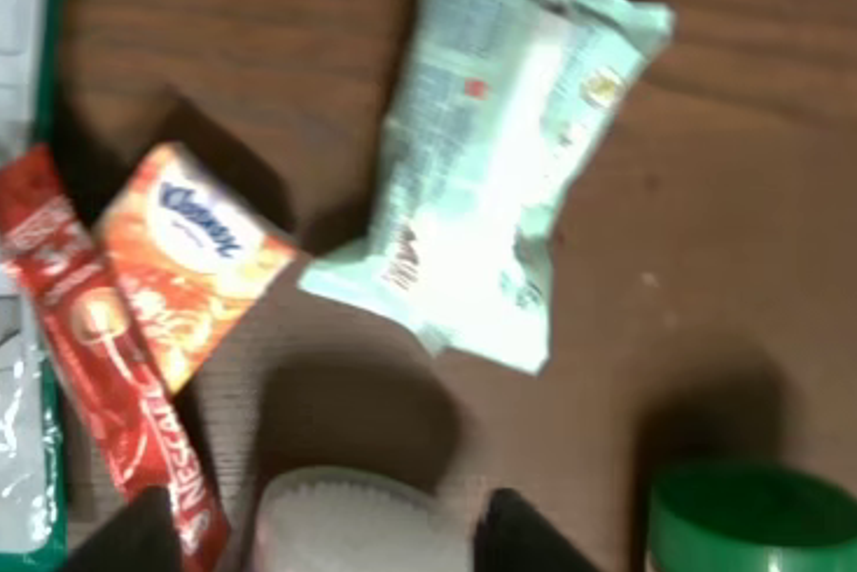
If you're looking at the wipes pouch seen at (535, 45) in the image and want to look at the orange Kleenex packet seen at (199, 255) next, which way do you shift your gaze, left or right? left
Suppose the wipes pouch was accidentally set down in the orange Kleenex packet seen at (199, 255)'s spot. To return it, should it go right or left in this view? right
